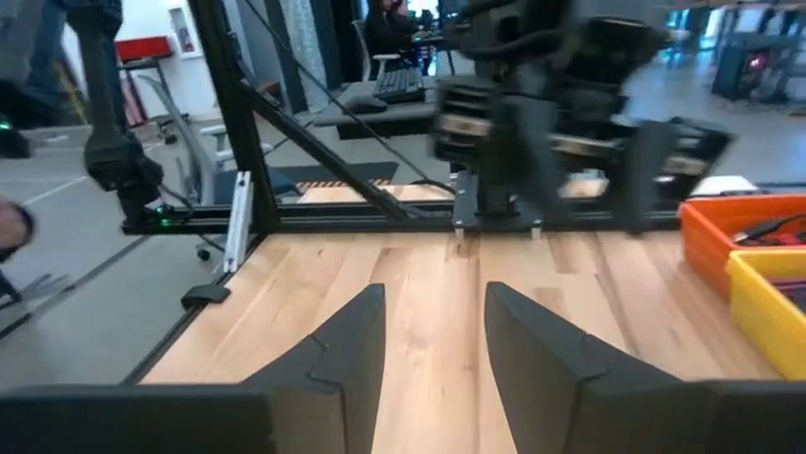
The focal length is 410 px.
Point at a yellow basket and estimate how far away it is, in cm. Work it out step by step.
Position in the image: (771, 320)
Edges: (766, 251), (766, 356)
Apparent span = 356 − 251 = 105 px
True span ≈ 9.3 cm
Distance from the camera = focal length × true span ÷ apparent span = 410 × 9.3 ÷ 105 = 36.3 cm
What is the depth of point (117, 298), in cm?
203.5
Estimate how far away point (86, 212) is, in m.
3.139
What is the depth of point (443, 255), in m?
0.554
